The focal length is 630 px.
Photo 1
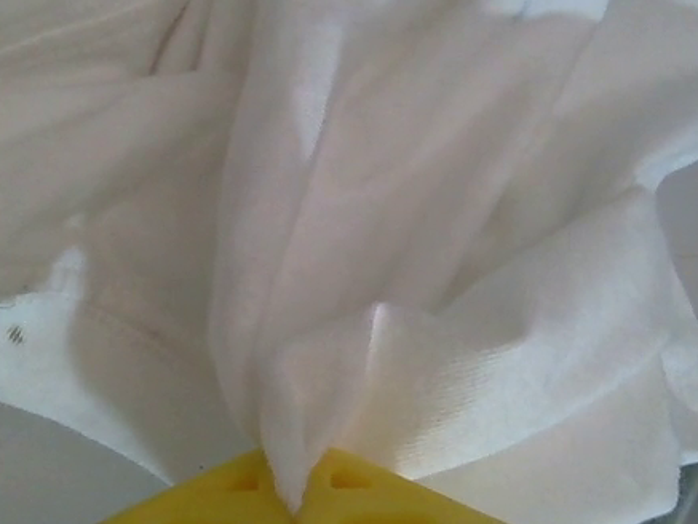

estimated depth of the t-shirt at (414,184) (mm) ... 131
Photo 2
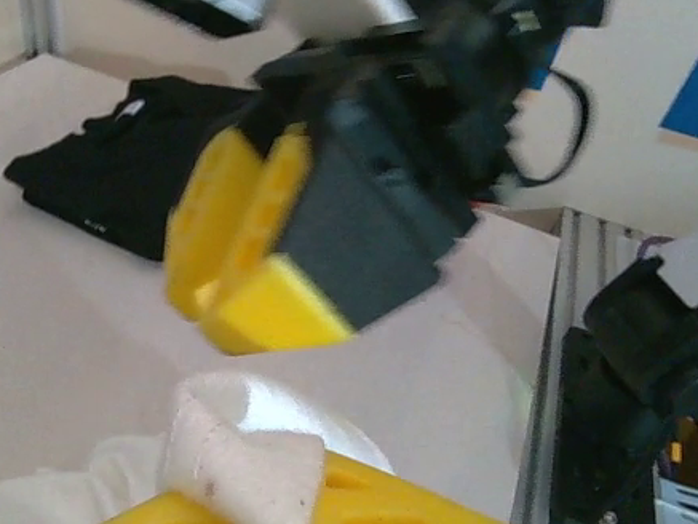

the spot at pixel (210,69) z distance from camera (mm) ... 793
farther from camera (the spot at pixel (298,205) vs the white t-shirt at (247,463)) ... spot at pixel (298,205)
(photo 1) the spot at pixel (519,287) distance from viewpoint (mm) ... 108
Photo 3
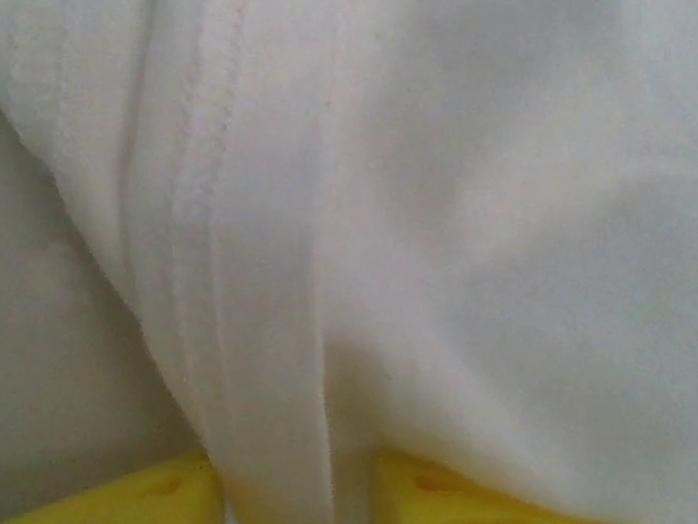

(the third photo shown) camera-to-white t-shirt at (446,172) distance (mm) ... 100
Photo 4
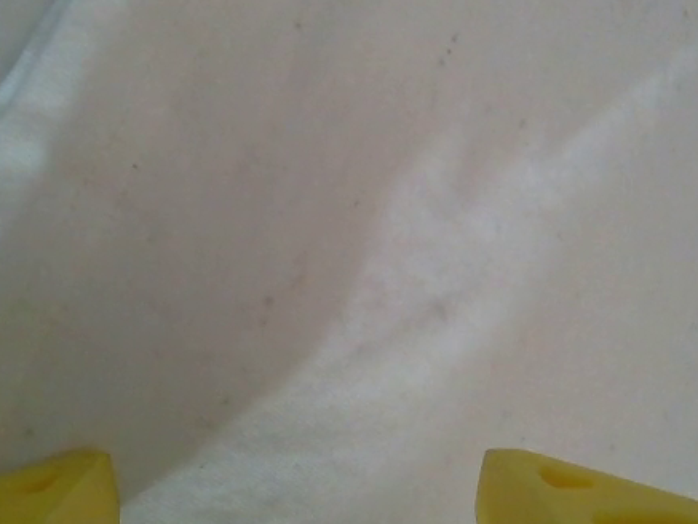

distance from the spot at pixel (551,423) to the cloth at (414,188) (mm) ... 72
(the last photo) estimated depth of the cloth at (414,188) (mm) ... 130
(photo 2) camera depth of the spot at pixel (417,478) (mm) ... 450
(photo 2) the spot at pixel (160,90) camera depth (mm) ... 676
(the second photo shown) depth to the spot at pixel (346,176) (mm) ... 161
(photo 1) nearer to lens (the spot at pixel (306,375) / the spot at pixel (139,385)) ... spot at pixel (306,375)
